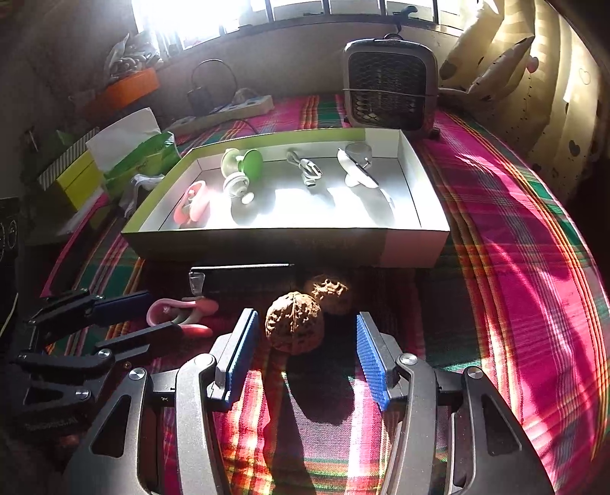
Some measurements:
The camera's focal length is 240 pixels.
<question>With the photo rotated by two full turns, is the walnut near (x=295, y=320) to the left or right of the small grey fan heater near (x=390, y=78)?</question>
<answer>Left</answer>
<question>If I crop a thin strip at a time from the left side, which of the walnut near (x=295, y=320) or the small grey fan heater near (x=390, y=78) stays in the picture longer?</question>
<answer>The small grey fan heater</answer>
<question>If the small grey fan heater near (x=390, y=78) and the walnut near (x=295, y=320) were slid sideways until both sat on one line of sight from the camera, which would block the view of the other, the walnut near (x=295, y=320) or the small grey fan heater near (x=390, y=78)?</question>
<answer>The walnut</answer>
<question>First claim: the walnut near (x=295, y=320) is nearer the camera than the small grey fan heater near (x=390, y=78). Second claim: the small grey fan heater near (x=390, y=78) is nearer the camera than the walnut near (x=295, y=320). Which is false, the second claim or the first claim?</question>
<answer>The second claim</answer>
